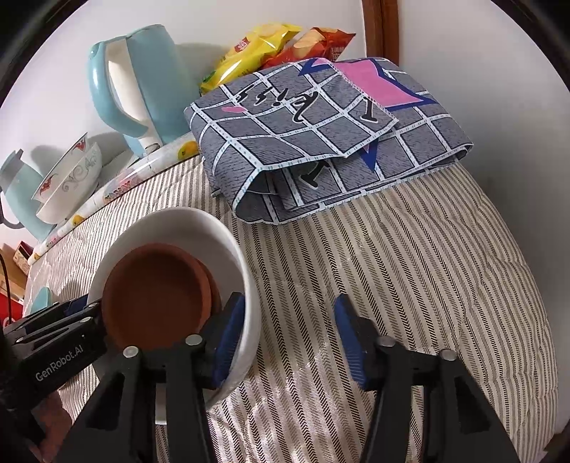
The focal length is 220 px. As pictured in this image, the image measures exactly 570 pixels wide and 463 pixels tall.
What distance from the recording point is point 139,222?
0.395 feet

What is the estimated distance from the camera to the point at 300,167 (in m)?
0.178

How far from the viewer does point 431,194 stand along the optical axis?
0.167m

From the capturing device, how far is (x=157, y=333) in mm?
103

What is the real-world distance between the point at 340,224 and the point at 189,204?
15.0cm

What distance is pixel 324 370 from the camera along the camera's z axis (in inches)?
4.62

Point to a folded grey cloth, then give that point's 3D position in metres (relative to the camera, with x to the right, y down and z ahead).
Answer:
[321,142], at (0.027, -0.085, 0.171)

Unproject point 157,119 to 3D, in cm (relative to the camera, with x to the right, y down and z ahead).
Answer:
(-17.8, -16.6, 22.2)

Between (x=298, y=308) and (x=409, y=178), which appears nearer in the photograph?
(x=298, y=308)

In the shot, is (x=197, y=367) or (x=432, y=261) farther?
(x=432, y=261)

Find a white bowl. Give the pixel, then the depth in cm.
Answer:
[185, 228], 12.9 cm

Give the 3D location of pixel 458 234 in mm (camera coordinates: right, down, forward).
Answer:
(142, -7, 144)

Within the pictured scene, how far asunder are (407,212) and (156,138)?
1.033 feet

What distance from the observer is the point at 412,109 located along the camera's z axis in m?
0.171

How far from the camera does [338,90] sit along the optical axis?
18.3 cm

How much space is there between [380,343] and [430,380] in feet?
0.087

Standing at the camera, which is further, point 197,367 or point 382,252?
point 382,252

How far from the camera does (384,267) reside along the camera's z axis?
144 mm

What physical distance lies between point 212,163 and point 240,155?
31 millimetres
